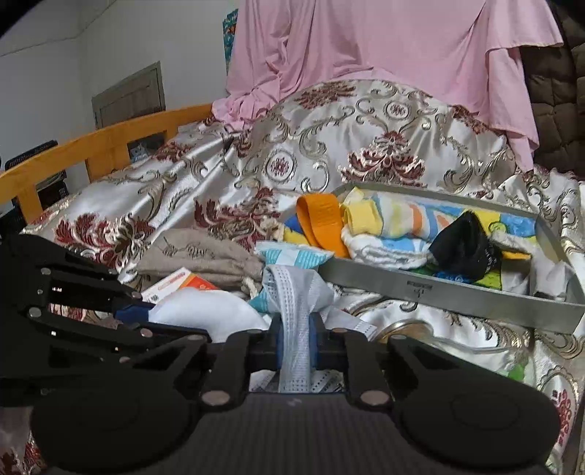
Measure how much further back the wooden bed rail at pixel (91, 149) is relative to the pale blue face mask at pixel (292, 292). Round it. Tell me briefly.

The wooden bed rail at pixel (91, 149) sits 31 cm further back.

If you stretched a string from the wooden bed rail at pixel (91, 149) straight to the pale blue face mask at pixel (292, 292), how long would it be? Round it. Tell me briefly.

The distance is about 61 cm.

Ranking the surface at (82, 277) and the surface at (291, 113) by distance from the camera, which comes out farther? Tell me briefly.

My answer is the surface at (291, 113).

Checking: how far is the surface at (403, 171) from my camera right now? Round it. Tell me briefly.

Close to 48 cm.

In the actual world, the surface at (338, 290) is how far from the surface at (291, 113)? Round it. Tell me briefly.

Roughly 49 cm in a straight line.

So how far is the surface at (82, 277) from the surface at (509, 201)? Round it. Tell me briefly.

Roughly 57 cm in a straight line.

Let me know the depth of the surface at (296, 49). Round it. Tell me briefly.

It's roughly 83 cm from the lens.

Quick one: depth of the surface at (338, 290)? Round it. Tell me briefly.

Roughly 27 cm.

